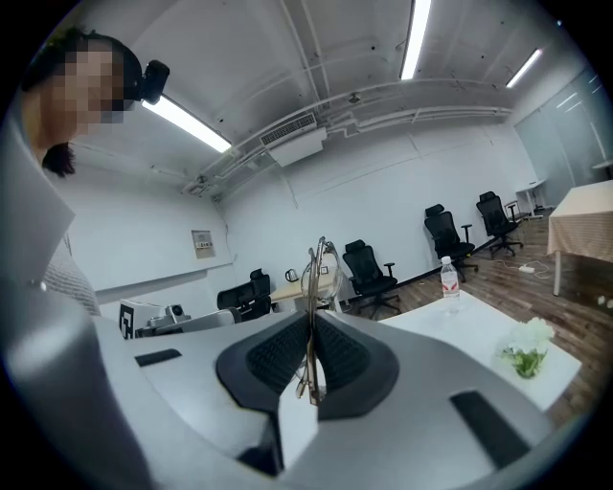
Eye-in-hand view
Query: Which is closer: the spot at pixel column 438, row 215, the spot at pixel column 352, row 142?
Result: The spot at pixel column 438, row 215
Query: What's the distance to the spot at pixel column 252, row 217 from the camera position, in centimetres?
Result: 282 centimetres
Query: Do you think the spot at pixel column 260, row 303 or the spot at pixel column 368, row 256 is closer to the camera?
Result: The spot at pixel column 260, row 303
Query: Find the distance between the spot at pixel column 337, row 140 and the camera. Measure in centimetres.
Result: 245 centimetres
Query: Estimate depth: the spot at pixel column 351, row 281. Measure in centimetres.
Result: 187 centimetres
